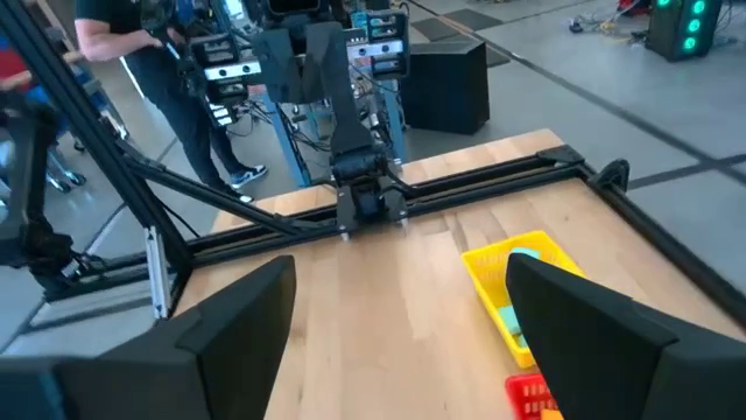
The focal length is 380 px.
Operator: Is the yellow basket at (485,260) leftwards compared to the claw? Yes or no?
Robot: No.
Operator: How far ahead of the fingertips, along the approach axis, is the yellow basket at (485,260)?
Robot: About 340 mm.
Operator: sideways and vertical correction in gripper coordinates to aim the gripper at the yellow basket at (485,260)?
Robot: Right 137 mm, down 181 mm.
